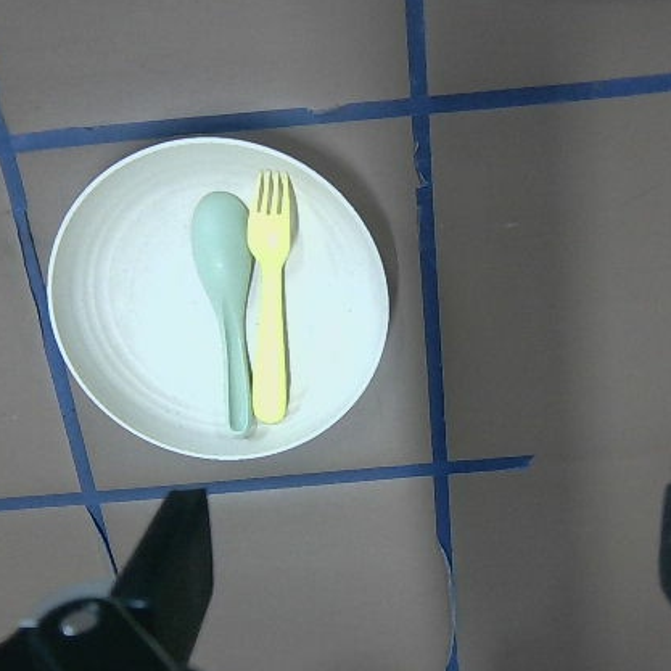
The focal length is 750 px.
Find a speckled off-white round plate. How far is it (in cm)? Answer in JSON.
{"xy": [135, 332], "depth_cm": 46.6}
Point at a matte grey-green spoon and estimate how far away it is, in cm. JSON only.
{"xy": [222, 253], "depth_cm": 43.6}
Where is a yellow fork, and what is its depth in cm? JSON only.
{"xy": [267, 235], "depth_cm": 43.0}
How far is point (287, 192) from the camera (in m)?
0.428
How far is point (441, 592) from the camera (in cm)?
54.1
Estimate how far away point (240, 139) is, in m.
0.431
